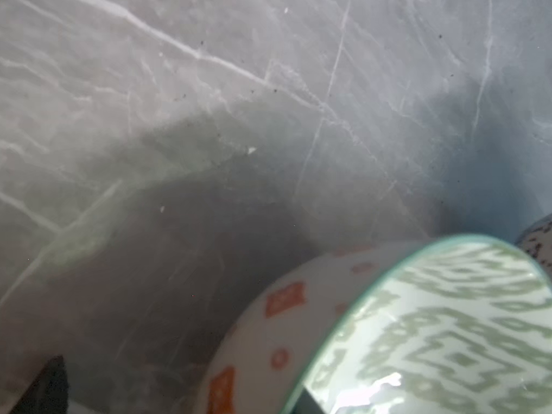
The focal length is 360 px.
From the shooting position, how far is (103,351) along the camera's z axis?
0.320 feet

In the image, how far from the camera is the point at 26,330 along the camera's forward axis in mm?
83

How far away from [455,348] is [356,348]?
0.028 meters

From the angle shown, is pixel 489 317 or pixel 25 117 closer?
pixel 25 117

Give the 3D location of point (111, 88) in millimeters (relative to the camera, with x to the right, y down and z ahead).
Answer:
(-45, -30, 90)

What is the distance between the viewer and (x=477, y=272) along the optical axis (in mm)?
113

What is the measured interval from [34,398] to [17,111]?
61mm

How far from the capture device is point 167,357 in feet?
0.365

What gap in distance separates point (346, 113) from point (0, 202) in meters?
0.123

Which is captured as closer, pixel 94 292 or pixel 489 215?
pixel 94 292

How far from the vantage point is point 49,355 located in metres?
0.088

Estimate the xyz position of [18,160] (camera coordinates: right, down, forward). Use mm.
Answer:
(-63, -10, 77)

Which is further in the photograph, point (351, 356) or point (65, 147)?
point (351, 356)

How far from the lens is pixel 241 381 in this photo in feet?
0.243

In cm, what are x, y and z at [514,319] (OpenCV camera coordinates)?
(6.0, 2.7, 12.5)

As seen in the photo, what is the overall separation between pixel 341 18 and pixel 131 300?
120 mm

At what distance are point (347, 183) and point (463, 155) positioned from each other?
3.02 inches

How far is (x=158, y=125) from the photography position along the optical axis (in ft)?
0.330

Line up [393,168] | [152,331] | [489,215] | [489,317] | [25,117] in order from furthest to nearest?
[489,215], [393,168], [489,317], [152,331], [25,117]

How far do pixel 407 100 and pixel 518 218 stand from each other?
0.350 feet

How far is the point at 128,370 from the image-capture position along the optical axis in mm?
103

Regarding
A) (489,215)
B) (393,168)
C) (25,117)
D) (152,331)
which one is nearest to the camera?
(25,117)

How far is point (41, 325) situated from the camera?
0.280 ft
